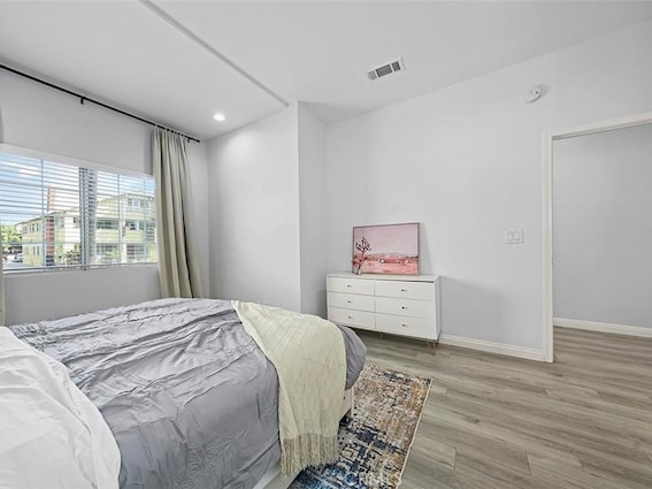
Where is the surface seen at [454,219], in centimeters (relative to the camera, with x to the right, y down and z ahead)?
(136, -27, 291)

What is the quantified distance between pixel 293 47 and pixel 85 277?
3.04 meters

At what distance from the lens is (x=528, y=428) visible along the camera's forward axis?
63.9 inches

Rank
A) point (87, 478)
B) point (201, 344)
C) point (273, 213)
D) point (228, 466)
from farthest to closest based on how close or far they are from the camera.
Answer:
point (273, 213) → point (201, 344) → point (228, 466) → point (87, 478)

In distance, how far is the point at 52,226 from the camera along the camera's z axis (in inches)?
98.7

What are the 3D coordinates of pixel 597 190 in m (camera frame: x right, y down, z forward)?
(3.25, -0.65, 3.38)

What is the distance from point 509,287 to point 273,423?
258 cm

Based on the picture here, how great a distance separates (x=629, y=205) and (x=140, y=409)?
188 inches

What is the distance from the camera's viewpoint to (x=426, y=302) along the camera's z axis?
2.72 m

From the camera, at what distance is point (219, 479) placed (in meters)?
0.81

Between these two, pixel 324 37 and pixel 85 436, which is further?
pixel 324 37

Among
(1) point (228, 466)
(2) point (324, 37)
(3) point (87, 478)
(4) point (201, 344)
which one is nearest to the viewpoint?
(3) point (87, 478)

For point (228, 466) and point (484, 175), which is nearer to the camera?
point (228, 466)

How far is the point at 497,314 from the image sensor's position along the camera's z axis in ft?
8.88

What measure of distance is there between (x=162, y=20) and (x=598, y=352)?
472cm

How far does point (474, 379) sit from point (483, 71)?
2841 mm

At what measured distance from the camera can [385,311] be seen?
9.56ft

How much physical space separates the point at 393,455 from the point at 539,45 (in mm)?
3318

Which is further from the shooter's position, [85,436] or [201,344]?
[201,344]

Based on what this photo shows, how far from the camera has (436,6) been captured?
1.94m

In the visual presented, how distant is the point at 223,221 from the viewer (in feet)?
12.5

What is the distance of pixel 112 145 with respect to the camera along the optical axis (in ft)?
9.56

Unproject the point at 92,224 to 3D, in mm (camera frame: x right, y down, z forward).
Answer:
(-2591, -214, 2815)
